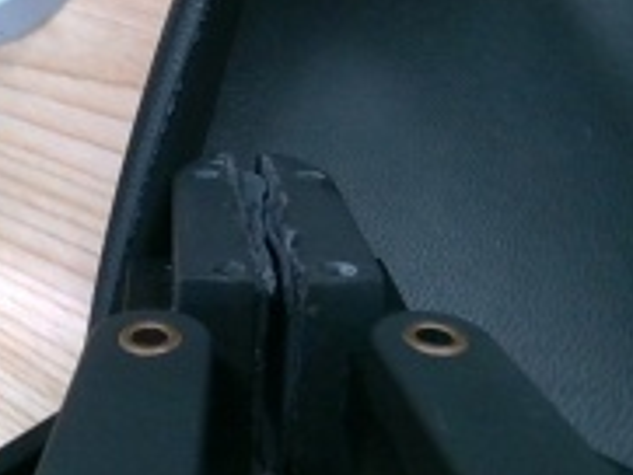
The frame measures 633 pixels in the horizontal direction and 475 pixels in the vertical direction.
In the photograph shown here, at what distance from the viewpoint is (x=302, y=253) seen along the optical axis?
0.08 metres

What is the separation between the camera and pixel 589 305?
0.12 meters

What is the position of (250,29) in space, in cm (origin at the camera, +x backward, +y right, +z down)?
(-15.4, -1.4, -4.3)

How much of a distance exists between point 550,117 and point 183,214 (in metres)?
0.07

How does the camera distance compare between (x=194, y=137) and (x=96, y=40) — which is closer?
(x=194, y=137)

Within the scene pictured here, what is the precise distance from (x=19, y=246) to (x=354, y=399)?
0.09 meters

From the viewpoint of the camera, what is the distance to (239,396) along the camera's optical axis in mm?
81

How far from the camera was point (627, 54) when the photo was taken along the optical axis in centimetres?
13.0

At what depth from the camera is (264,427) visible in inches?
3.33

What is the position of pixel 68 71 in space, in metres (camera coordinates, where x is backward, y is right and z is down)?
(-0.155, -0.053, -0.035)

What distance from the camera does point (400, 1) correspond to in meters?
0.15

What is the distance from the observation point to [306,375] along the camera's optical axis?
0.08m

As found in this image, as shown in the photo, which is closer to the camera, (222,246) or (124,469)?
(124,469)

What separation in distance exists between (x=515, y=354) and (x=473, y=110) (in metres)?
0.04

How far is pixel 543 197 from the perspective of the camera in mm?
124

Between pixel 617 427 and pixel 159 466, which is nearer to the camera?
pixel 159 466

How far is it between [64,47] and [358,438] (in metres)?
0.11

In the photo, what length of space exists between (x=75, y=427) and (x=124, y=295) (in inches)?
1.59

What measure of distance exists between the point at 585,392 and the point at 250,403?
50 mm

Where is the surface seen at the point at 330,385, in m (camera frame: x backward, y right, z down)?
(-0.081, 0.001, 0.015)

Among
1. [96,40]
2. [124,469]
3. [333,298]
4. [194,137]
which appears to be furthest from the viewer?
[96,40]

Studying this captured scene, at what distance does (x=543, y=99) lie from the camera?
0.430 feet

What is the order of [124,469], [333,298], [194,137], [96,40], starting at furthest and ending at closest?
[96,40] → [194,137] → [333,298] → [124,469]
